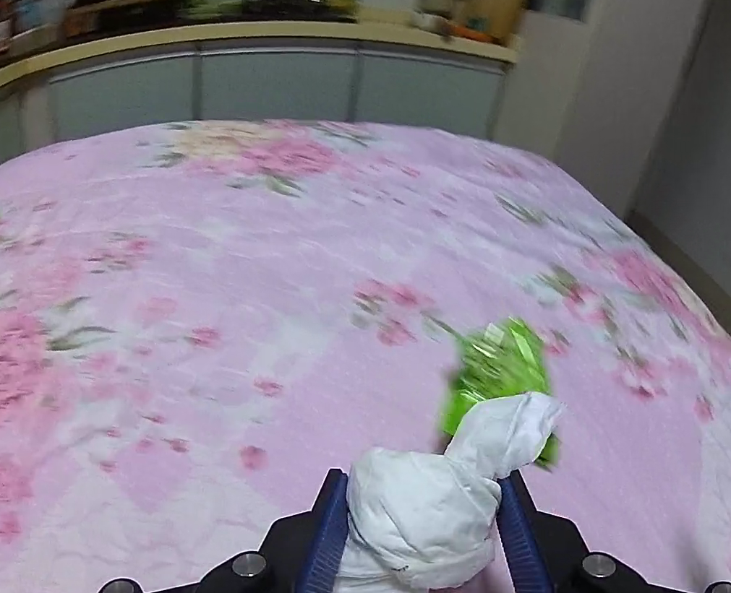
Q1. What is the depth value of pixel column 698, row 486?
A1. 14.5 cm

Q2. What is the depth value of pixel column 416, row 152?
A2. 39.7 cm

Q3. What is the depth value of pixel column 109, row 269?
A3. 22.1 cm

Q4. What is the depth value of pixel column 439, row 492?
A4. 9.8 cm

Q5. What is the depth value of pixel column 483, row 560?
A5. 9.7 cm

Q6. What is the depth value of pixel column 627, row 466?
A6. 15.5 cm

